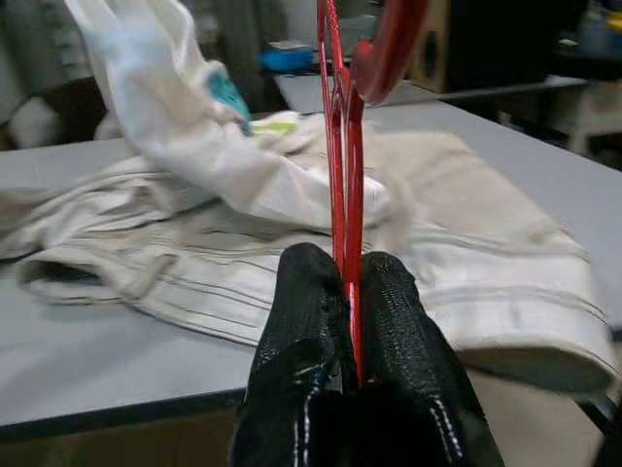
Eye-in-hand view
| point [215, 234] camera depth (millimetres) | 344 |
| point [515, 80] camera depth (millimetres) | 854 |
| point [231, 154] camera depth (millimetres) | 300 |
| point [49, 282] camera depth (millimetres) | 316 |
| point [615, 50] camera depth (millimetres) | 872 |
